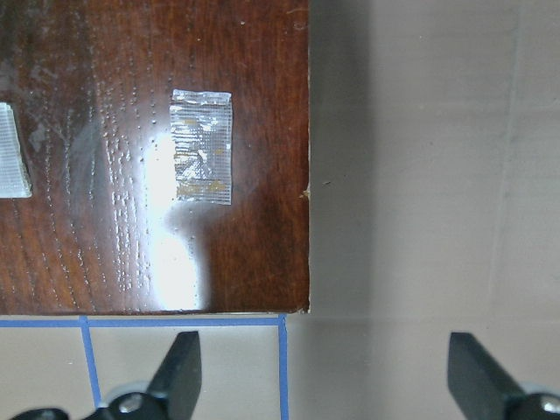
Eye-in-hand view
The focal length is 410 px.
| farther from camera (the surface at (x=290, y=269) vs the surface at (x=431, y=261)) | The surface at (x=431, y=261) |
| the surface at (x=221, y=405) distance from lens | 0.50 metres |
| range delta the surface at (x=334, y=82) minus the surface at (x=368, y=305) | -0.06 metres |
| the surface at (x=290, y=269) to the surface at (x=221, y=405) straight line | 0.35 metres |
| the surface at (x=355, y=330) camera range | 0.47 metres |
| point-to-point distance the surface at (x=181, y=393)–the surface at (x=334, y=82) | 0.34 metres |
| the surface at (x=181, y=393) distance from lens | 0.12 metres |
